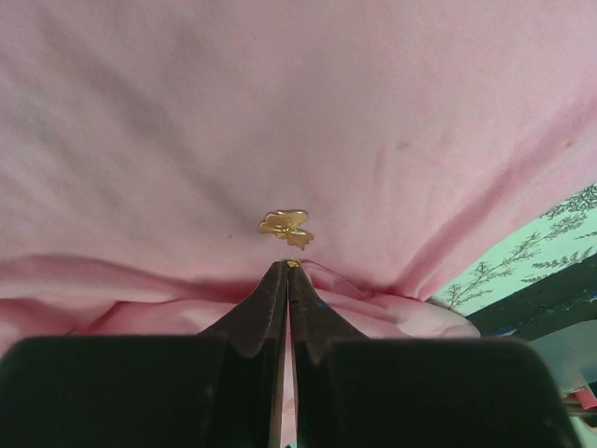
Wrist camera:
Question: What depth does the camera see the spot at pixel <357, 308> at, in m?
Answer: It's roughly 0.188 m from the lens.

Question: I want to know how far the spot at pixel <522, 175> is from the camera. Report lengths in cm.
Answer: Maybe 14.6 cm.

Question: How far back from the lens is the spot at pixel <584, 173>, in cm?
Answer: Its depth is about 15.4 cm.

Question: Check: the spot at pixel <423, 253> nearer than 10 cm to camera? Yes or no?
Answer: no

